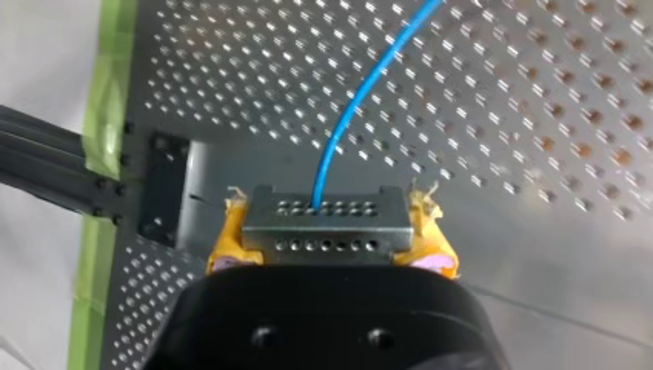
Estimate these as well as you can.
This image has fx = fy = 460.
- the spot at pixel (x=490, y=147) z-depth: 29cm.
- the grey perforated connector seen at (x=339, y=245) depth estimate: 12cm.
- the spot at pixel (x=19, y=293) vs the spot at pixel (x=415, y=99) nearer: The spot at pixel (x=415, y=99).
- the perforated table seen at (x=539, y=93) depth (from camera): 27cm.
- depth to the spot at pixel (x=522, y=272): 28cm.
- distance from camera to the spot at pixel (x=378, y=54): 32cm.
